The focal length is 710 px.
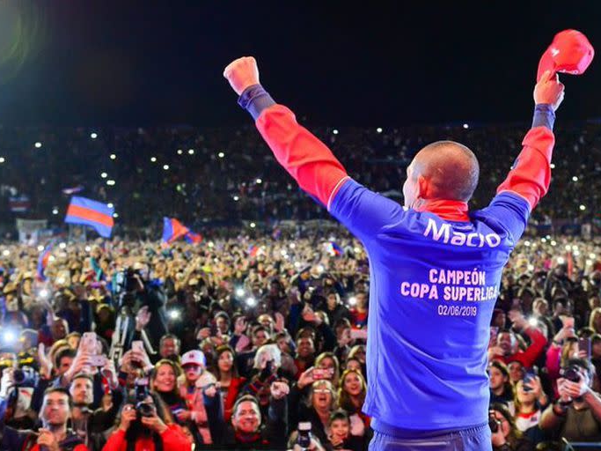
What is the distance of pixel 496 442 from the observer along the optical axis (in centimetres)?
485

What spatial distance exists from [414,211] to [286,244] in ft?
120

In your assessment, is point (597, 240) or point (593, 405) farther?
point (597, 240)

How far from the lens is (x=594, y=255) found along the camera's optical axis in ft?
76.7

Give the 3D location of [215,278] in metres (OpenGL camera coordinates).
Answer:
(-1.98, -1.23, -16.51)

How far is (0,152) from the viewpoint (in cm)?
7802

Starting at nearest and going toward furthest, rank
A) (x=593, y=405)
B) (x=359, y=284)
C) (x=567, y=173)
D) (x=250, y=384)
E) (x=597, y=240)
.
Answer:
1. (x=593, y=405)
2. (x=250, y=384)
3. (x=359, y=284)
4. (x=597, y=240)
5. (x=567, y=173)

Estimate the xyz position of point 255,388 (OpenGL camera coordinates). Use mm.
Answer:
(-401, -1452, -6374)

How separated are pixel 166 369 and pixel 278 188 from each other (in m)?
72.7

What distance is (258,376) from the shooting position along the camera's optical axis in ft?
21.3

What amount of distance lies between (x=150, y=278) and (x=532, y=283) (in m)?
7.53

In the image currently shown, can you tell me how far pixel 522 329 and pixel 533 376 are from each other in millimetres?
2590

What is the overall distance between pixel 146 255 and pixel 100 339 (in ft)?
56.4

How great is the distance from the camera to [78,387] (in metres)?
5.56

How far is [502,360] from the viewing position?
6553mm

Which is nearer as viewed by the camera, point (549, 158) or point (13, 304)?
point (549, 158)

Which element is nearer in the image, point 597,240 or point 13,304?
point 13,304

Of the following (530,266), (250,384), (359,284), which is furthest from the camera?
(530,266)

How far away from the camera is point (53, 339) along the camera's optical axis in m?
8.69

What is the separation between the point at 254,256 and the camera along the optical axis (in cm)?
2285

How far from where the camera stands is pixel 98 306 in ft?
32.7

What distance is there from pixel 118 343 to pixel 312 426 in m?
3.40

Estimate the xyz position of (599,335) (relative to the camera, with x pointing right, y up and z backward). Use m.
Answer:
(3.22, -1.18, -7.69)
